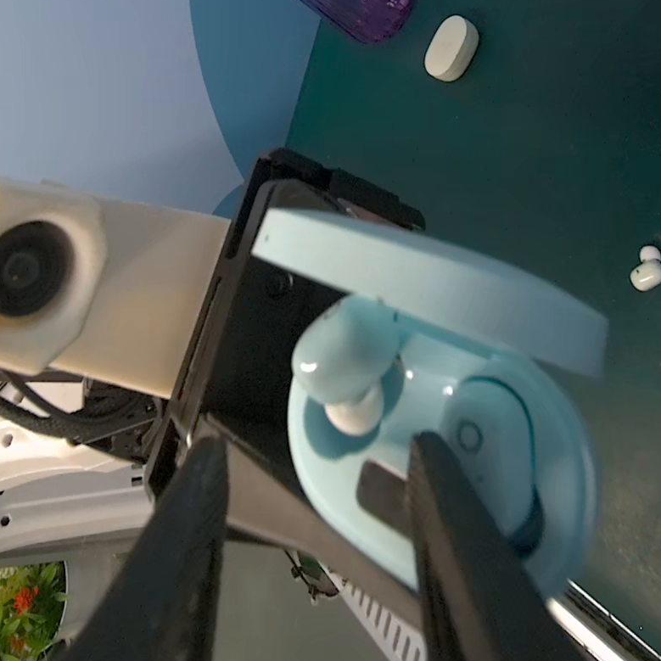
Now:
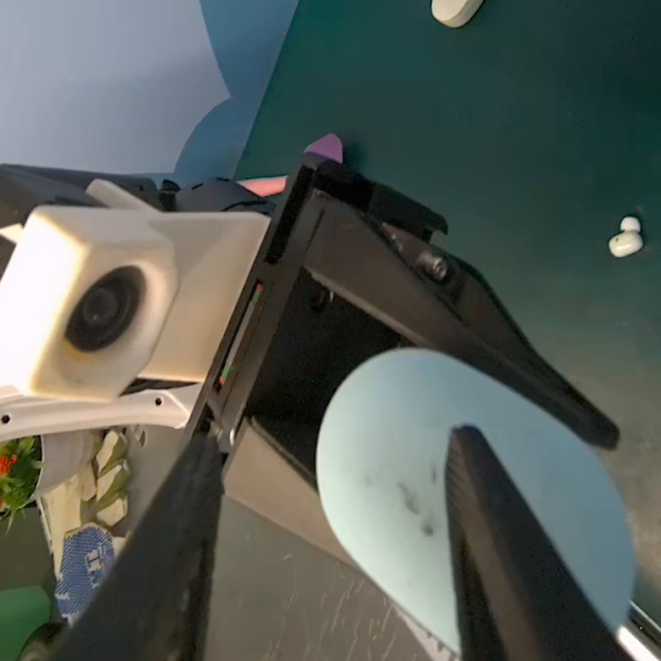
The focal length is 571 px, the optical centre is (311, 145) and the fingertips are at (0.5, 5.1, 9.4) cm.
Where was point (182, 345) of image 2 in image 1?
[135, 346]
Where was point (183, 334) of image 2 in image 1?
[134, 331]
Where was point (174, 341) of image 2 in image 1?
[120, 332]
